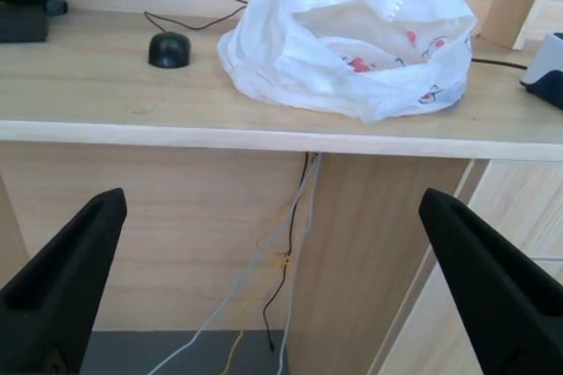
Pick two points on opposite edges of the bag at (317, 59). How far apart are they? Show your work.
Actual size ~ 29.7 cm
Opposite edges: (220, 59), (470, 59)
Size in pixels = 470 - 220 = 250 px
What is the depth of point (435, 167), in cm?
47.4
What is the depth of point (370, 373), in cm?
65.0
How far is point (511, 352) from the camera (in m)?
0.088
